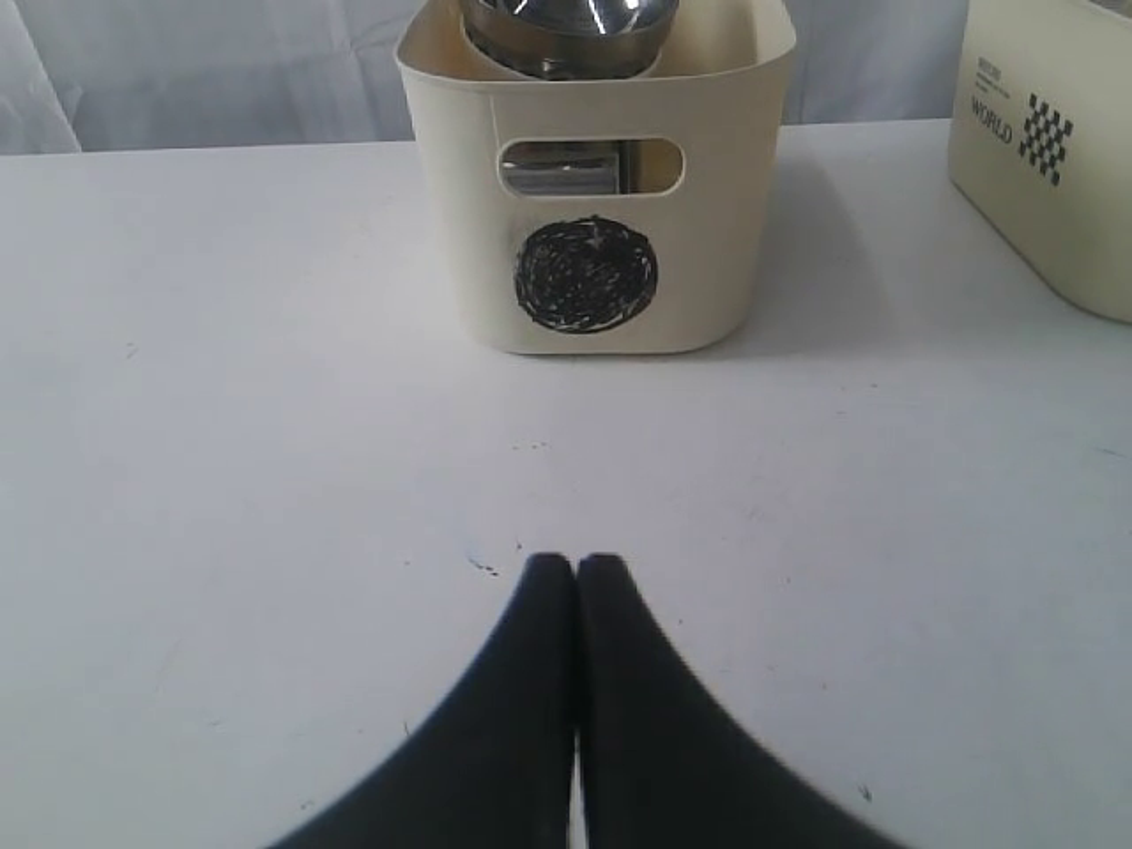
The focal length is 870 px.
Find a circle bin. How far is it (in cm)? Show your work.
Pixel: (598, 204)
Endpoints: (427, 177), (770, 177)
Size in pixels = 770 - 427 = 343 px
Real size: about 15.5 cm
Distance = focal length * real size / size in pixels = 870 * 15.5 / 343 = 39.3 cm
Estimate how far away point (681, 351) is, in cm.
43.9
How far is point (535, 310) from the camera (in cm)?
42.2
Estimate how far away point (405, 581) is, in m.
0.324
